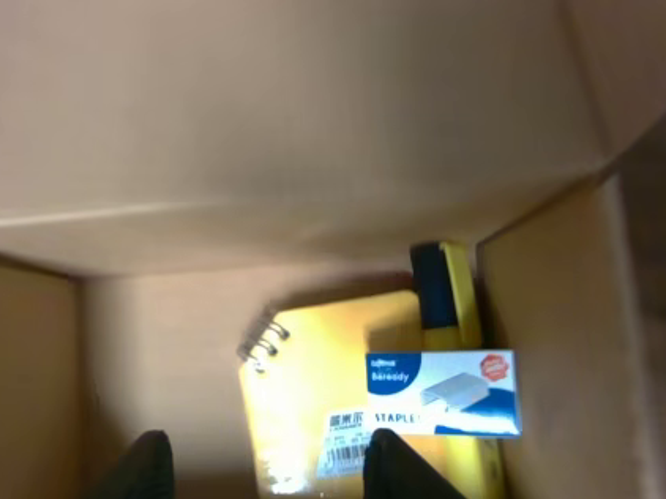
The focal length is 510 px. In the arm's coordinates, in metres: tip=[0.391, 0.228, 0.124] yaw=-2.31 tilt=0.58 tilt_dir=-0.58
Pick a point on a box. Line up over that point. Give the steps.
Box: at (212, 150)
Spot straight below the gripper: (295, 408)
Error right in the picture ≈ -0.019 m
Error up in the picture ≈ 0.077 m
Picture right, in the arm's axes = (cos(yaw), sin(yaw)) = (cos(-2.31), sin(-2.31)) = (-0.674, -0.739)
Picture up, in the arm's axes = (-sin(yaw), cos(yaw)) = (0.739, -0.674)
Move = error right × picture right + error up × picture up = -0.019 × (-0.674, -0.739) + 0.077 × (0.739, -0.674) = (0.070, -0.038) m
Goal = tip + move = (0.391, 0.228) + (0.070, -0.038) = (0.461, 0.190) m
Distance to move = √(0.070² + (-0.038)²) = 0.080 m
Lined up before the move (within 0.02 m)? 0.080 ≥ 0.02, so no
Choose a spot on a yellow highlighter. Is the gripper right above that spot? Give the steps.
Yellow highlighter: at (444, 277)
Spot straight below the gripper: (295, 408)
Error right in the picture ≈ 0.059 m
Error up in the picture ≈ 0.052 m
Picture right, in the arm's axes = (cos(yaw), sin(yaw)) = (cos(-2.31), sin(-2.31)) = (-0.674, -0.739)
Picture up, in the arm's axes = (-sin(yaw), cos(yaw)) = (0.739, -0.674)
Move = error right × picture right + error up × picture up = 0.059 × (-0.674, -0.739) + 0.052 × (0.739, -0.674) = (-0.001, -0.079) m
Goal = tip + move = (0.391, 0.228) + (-0.001, -0.079) = (0.390, 0.149) m
Distance to move = √((-0.001)² + (-0.079)²) = 0.079 m
Lined up (within 0.02 m)? 0.079 ≥ 0.02, so no
